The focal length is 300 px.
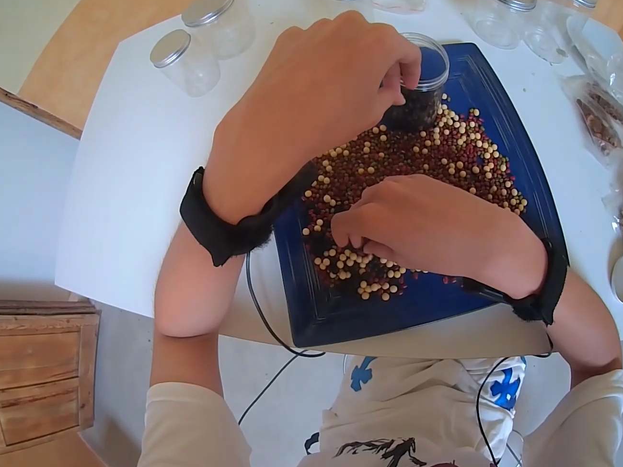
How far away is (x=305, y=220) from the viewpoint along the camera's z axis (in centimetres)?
30.5

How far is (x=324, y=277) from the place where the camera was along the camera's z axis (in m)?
0.29

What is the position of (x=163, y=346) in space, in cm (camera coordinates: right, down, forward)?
(-14.4, 11.2, 24.9)

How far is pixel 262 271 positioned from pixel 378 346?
152 mm

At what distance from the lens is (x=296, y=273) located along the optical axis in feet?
0.97

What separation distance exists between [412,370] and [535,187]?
0.32 m

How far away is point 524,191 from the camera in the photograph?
0.26 m

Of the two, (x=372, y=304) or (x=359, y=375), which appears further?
(x=359, y=375)

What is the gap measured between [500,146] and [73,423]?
212.4 centimetres

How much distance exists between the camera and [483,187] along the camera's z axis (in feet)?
0.89

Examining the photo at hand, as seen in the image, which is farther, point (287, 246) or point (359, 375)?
point (359, 375)

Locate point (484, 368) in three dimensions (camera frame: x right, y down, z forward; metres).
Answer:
(0.274, 0.208, 0.368)

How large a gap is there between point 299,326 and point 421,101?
26.5cm

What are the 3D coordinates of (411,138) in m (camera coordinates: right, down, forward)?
(0.110, -0.103, 0.297)

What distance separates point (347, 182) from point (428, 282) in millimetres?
132

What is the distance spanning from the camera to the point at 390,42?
0.13 metres

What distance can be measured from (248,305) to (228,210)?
0.606 ft

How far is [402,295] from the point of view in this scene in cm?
27.4

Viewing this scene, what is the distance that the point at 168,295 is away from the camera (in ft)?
0.79

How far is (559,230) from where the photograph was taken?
237mm
